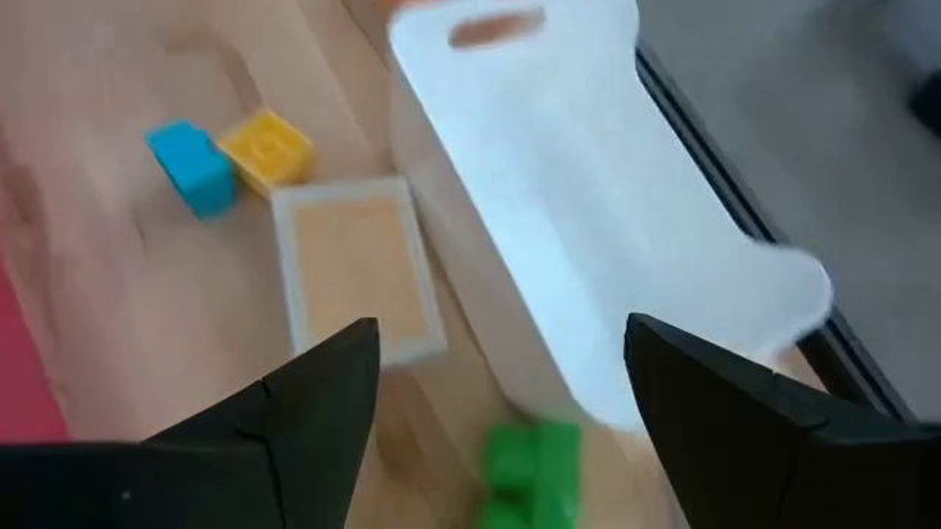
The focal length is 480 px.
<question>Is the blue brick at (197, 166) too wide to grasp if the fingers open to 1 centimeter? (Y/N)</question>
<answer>Y</answer>
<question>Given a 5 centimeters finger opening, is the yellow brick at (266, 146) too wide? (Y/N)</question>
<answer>N</answer>
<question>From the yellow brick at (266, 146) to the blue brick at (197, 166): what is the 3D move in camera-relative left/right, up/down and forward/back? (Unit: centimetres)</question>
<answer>2.1 centimeters to the left, 1.4 centimeters down and 2.2 centimeters back</answer>
